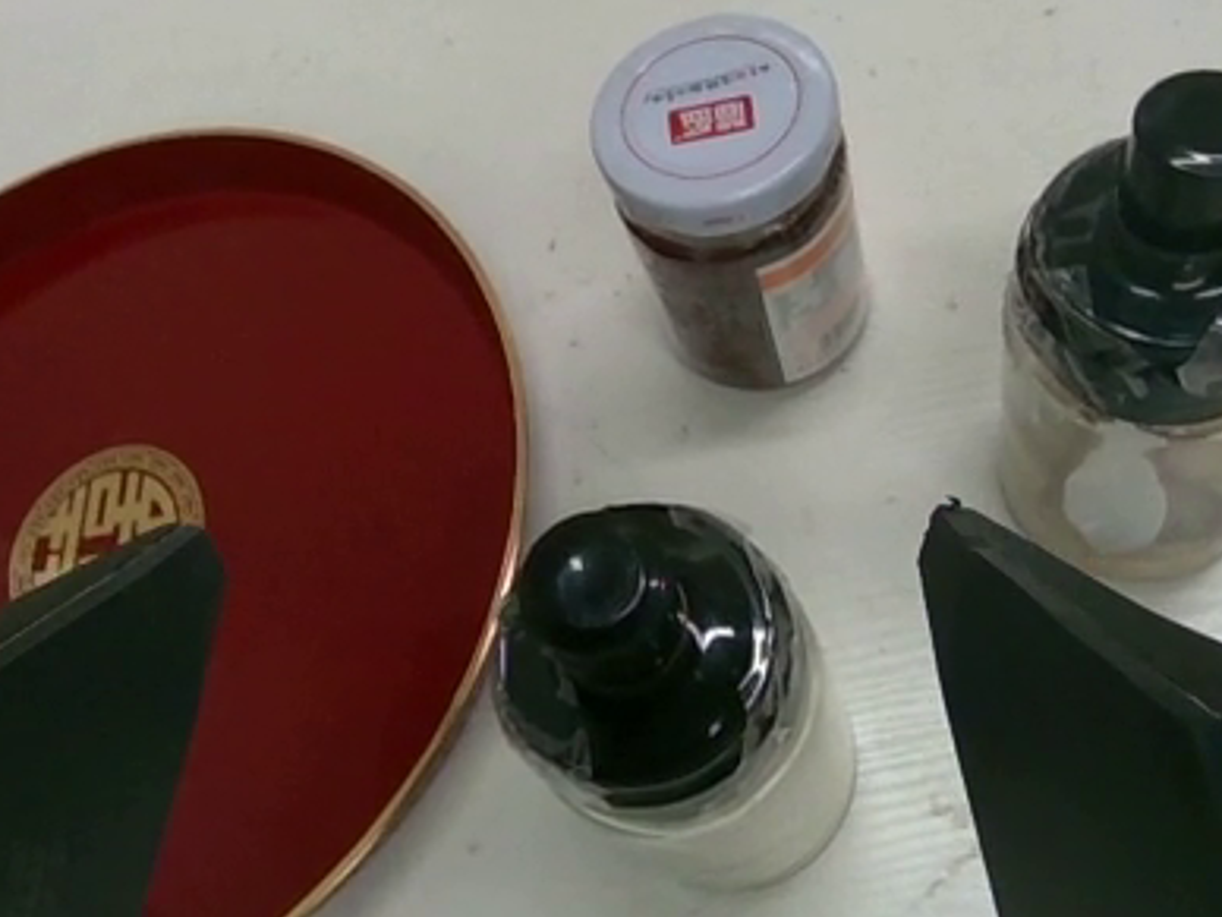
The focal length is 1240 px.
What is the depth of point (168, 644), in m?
0.133
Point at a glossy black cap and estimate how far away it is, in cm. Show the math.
Position in the image: (666, 688)
Opposite edges: (535, 757), (749, 544)
Size in the image = √((749 - 535)² + (757 - 544)²) = 302 px
Physical size ≈ 5.5 cm
Depth = focal length · physical size / size in the image = 1240 · 5.5 / 302 = 22.6 cm
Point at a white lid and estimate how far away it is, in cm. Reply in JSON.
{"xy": [722, 203], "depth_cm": 29.2}
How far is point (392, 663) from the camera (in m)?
0.353
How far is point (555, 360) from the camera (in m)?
0.393
